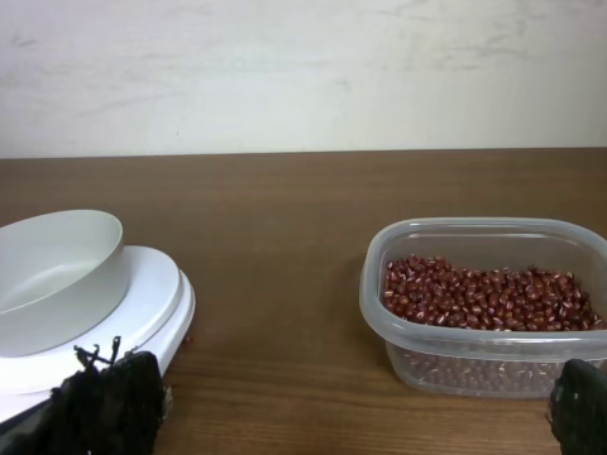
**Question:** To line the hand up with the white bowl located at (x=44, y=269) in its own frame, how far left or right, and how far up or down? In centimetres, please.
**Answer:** 25.5 cm left and 9.5 cm down.

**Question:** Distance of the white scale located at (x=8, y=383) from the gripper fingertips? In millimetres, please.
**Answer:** 271 mm.

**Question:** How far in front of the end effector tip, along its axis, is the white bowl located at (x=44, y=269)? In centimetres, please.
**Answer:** 20.6 cm.

